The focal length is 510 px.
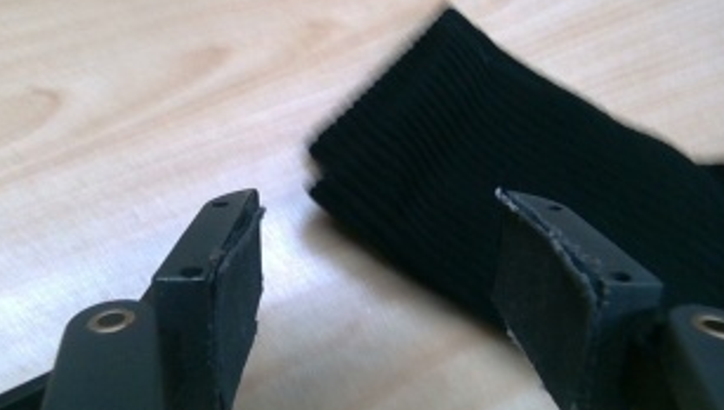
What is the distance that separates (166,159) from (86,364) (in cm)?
9.1

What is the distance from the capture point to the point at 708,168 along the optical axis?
0.169 meters

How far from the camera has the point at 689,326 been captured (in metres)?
0.065

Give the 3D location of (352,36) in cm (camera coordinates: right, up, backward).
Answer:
(-0.3, 5.6, -17.0)

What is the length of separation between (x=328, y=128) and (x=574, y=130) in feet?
0.250

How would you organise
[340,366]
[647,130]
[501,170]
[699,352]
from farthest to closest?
[647,130] > [501,170] > [340,366] > [699,352]

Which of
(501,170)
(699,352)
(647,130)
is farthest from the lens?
(647,130)

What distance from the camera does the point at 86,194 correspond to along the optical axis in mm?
127

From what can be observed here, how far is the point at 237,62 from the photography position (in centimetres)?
15.6

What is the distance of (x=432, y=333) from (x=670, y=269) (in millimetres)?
65

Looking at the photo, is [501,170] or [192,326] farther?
[501,170]

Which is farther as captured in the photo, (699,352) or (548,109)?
(548,109)

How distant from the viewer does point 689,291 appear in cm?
13.4

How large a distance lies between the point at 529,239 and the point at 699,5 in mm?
184

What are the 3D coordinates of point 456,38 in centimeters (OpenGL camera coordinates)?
(3.1, 5.6, -17.4)

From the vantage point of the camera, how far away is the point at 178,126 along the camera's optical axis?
142 mm

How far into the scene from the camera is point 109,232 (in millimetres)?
124

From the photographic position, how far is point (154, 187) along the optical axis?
132 millimetres

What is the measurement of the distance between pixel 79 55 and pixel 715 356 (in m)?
0.164

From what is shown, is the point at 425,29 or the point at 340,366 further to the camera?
the point at 425,29

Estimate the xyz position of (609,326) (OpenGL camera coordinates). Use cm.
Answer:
(3.3, -1.6, -7.0)

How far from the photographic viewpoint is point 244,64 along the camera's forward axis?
0.156 metres
